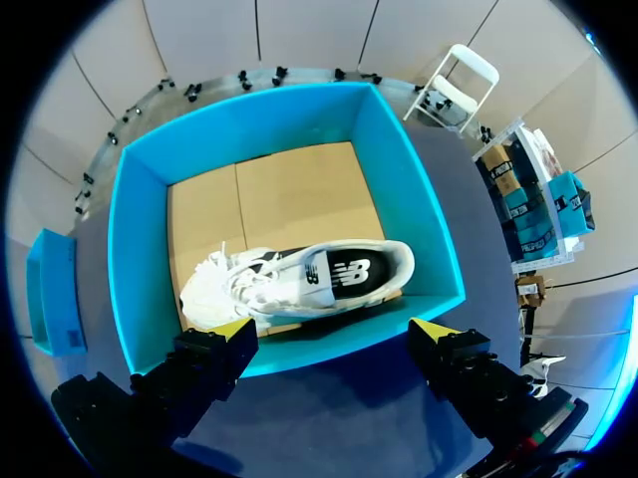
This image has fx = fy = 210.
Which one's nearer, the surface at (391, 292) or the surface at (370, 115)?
The surface at (391, 292)

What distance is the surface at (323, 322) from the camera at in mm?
Roughly 279 mm

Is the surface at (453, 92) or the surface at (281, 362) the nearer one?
The surface at (281, 362)

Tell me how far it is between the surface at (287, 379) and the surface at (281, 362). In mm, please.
Roughly 162 mm

